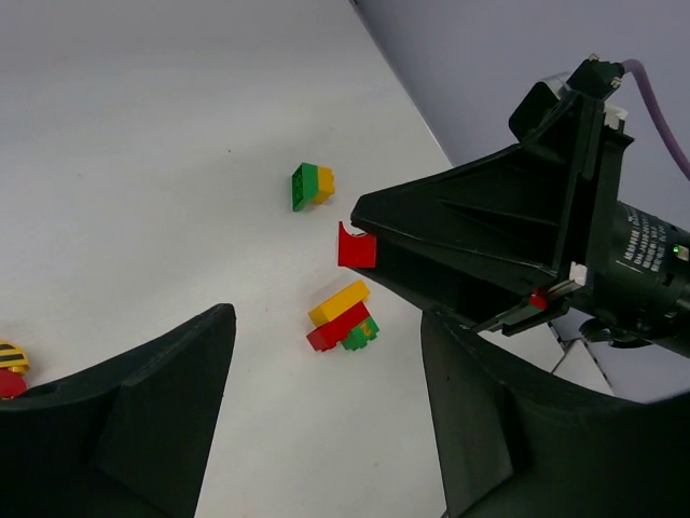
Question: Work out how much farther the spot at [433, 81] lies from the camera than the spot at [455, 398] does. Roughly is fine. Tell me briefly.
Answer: Around 566 mm, I think.

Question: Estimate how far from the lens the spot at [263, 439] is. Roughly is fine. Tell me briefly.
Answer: Maybe 384 mm.

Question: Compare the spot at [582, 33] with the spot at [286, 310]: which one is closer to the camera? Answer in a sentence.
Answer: It's the spot at [286, 310].

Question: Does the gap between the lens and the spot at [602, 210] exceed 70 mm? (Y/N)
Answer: Y

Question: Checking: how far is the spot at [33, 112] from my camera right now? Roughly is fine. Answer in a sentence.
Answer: It's about 377 mm away.

